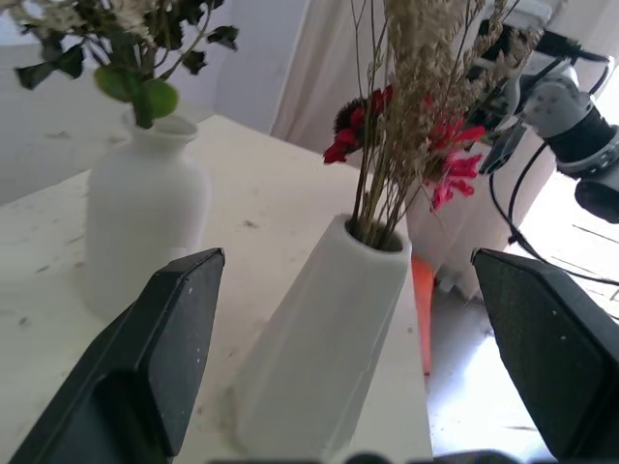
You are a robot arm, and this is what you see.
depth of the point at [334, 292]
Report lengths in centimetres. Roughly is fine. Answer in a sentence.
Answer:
Measured from the camera, the point at [334, 292] is 17 centimetres away.
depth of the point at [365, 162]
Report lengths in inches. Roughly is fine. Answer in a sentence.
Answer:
Seen from the camera, the point at [365, 162] lies at a depth of 7 inches.
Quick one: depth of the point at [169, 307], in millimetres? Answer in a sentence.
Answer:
The depth of the point at [169, 307] is 68 millimetres.
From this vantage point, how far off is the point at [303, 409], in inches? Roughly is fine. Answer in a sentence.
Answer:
The distance from the camera to the point at [303, 409] is 8 inches.
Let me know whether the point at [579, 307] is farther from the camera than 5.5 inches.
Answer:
nope
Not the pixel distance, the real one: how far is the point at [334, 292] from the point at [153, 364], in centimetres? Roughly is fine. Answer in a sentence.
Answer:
distance from the point at [334, 292] to the point at [153, 364] is roughly 12 centimetres
